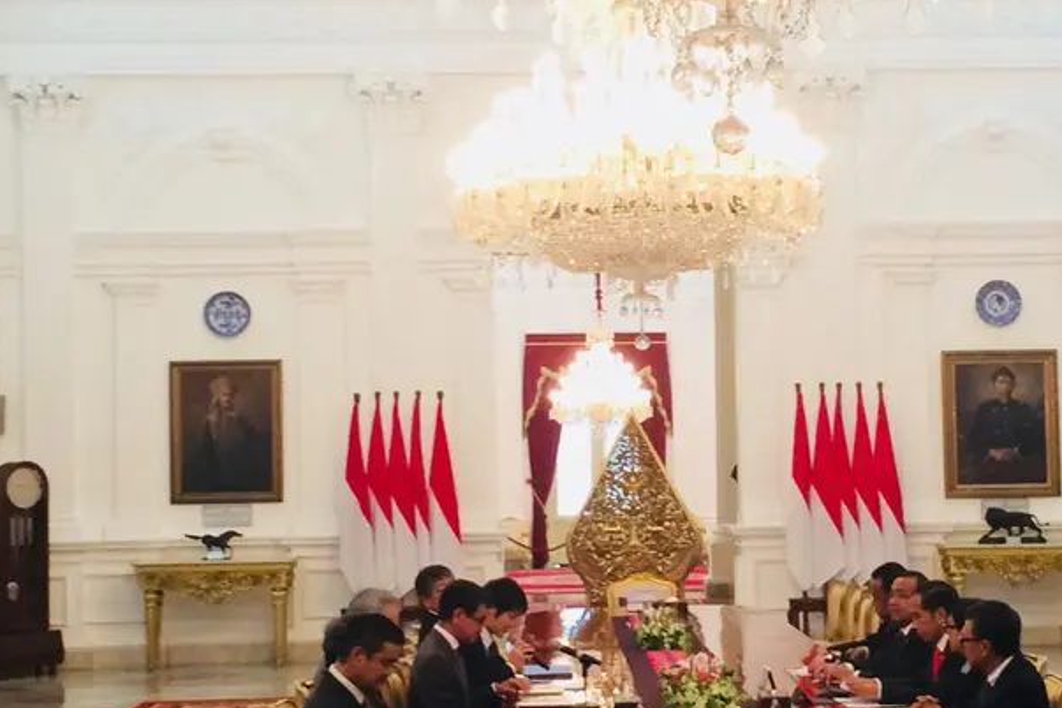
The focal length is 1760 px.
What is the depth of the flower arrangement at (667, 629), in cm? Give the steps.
Edges: (634, 631), (690, 631)
Physical size across the view ≈ 25.4 cm
Size in the image = 690 - 634 = 56 px
Distance from the camera = focal length * physical size / size in the image = 1760 * 25.4 / 56 = 798.3 cm
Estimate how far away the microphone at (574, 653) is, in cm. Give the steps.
Edges: (553, 644), (598, 665)
Physical size across the view ≈ 21.9 cm
Size in the image = sqrt((598 - 553)^2 + (665 - 644)^2) = 50 px
Distance from the camera = focal length * physical size / size in the image = 1760 * 21.9 / 50 = 770.9 cm
